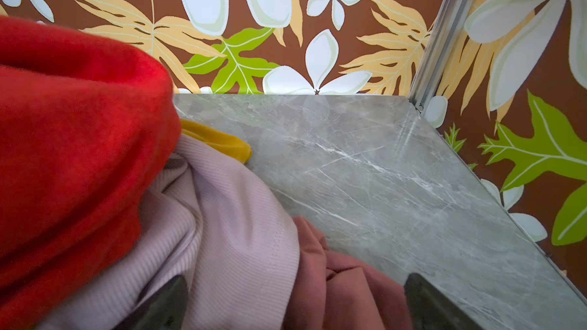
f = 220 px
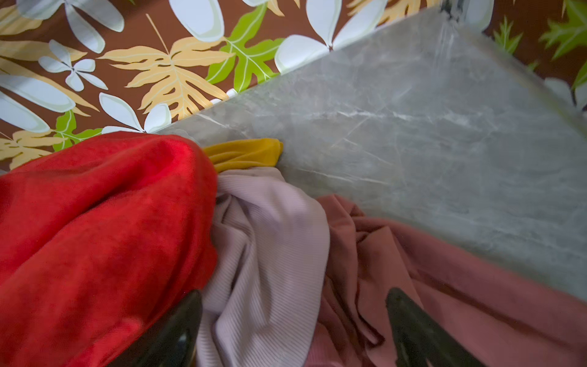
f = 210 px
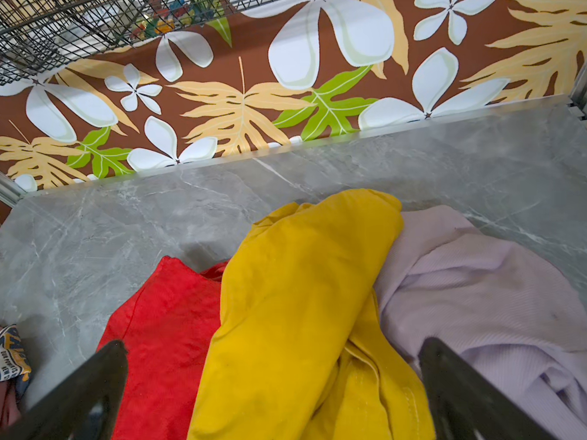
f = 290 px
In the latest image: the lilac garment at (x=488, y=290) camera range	22.0 centimeters
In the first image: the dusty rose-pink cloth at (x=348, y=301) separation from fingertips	6.7 centimeters
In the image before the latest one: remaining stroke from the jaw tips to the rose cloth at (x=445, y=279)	4.9 centimeters
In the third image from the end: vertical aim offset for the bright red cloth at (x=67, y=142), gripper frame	6.5 centimeters up
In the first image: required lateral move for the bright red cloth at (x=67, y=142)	Left
